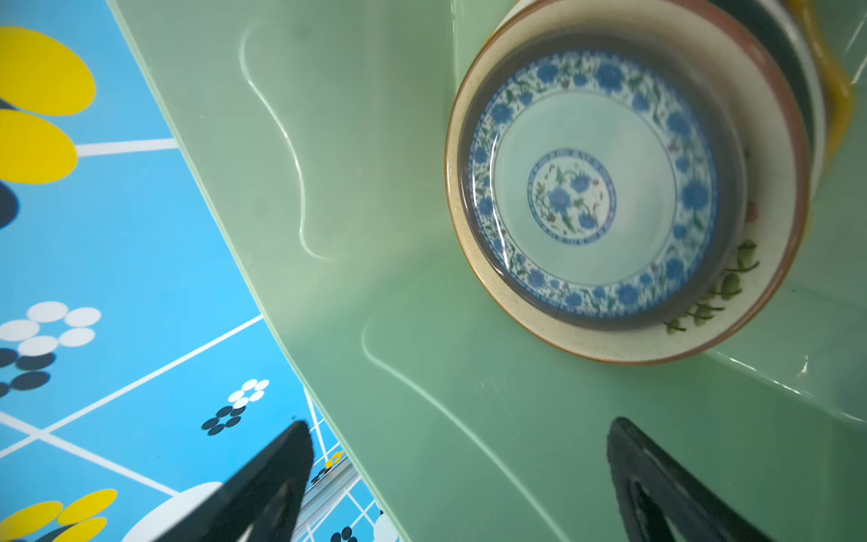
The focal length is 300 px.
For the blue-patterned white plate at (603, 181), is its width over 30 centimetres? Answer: no
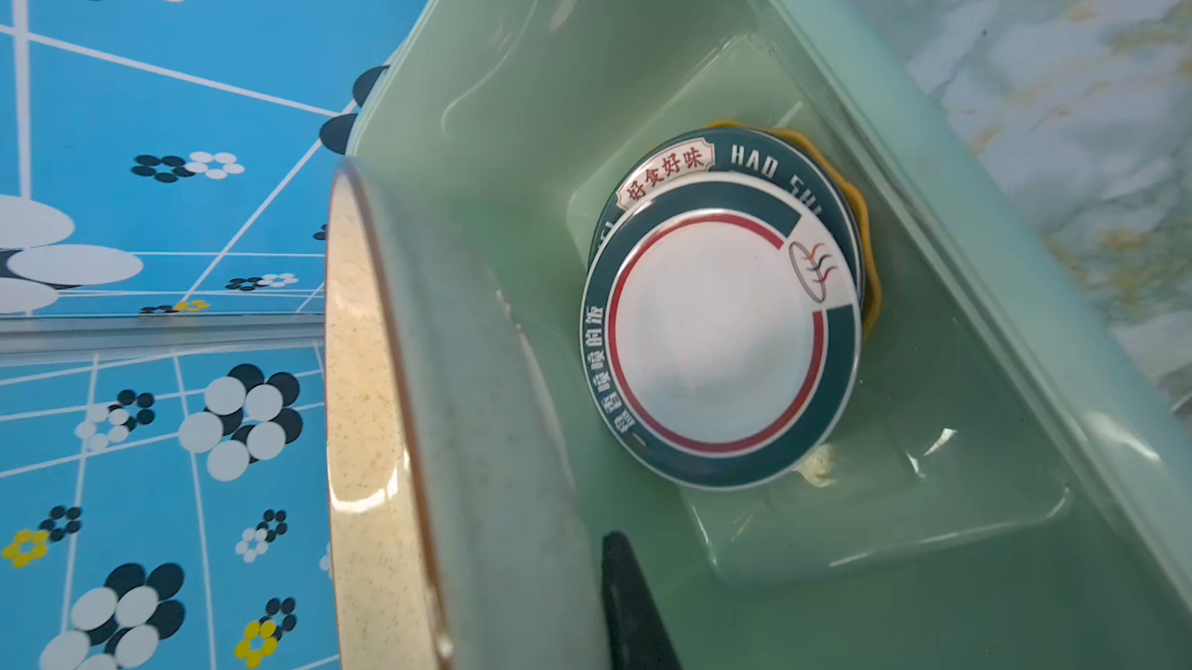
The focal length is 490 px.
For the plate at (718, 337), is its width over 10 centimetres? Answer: yes
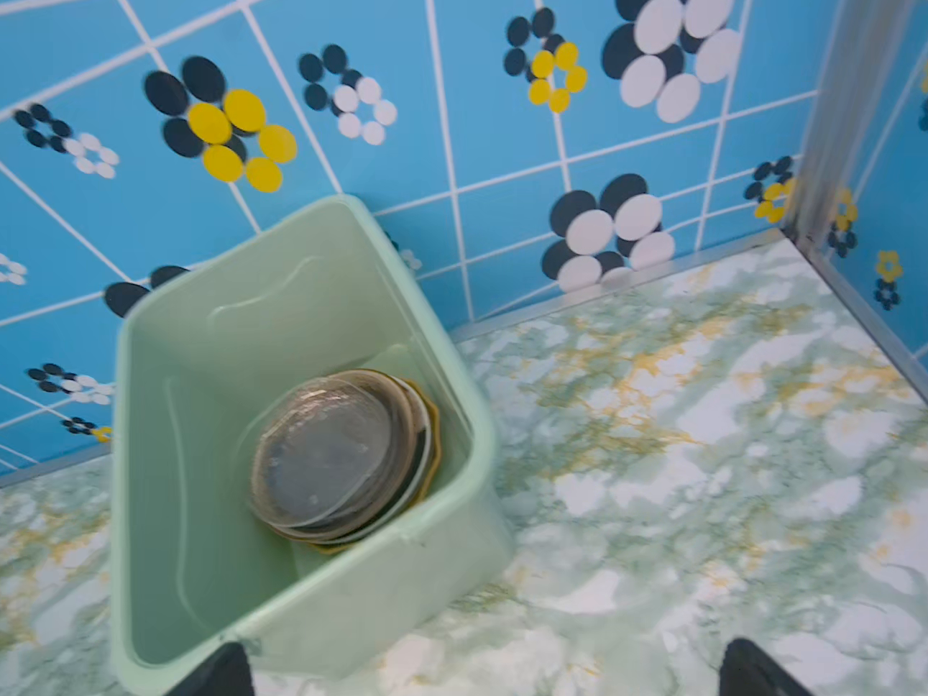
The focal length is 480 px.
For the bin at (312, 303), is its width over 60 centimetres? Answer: no
